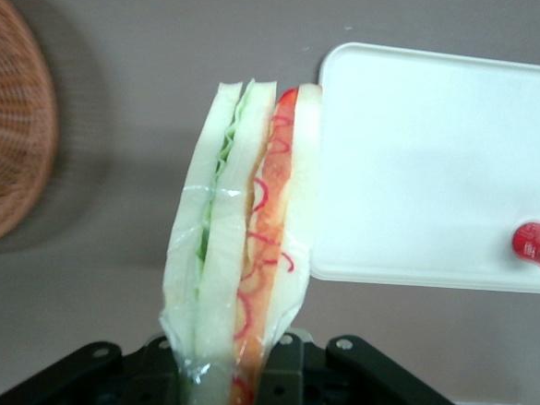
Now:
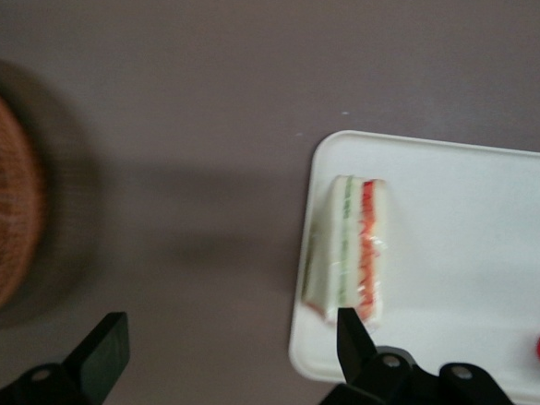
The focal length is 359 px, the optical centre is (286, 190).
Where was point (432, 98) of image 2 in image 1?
[427, 13]
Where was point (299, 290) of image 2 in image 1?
hidden
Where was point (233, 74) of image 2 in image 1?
out of view
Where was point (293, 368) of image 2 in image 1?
hidden
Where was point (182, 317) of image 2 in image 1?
hidden
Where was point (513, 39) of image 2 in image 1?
out of view
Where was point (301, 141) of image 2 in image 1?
[307, 55]
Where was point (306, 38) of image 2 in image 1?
out of view
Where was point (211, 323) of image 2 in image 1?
hidden
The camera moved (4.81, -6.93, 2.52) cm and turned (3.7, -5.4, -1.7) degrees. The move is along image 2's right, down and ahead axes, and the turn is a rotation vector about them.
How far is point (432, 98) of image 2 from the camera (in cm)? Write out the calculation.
In image 1: (427, 13)
Lens distortion: small
With the camera's turn undone = (427, 13) rotated by (-3.7, 5.4, 1.7) degrees = (468, 39)
Shift in y = 39 − 98 = -59 px
Pixels from centre = 39 − 190 = -151 px
Depth = (focal length × move down − pixels from centre × move ahead) ÷ shift = (359 × (-6.93) − (-151) × 2.52) ÷ (-59) = (-2487.87 − (-380.52)) ÷ (-59) = -2107.35 ÷ (-59) = 35.7 cm
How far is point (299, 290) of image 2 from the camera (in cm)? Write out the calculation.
In image 1: hidden, so can't triangulate
Estimated depth ≈ 37.6 cm
